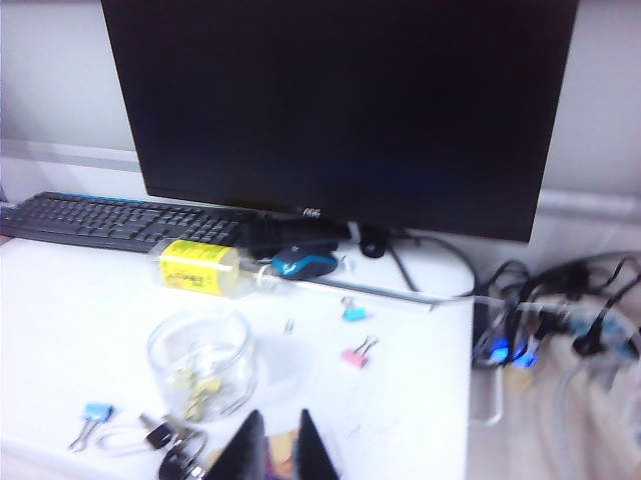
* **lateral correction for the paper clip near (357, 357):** right
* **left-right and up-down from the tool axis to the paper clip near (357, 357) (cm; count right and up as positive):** (4, -29)
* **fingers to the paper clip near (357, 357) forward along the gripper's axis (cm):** 29
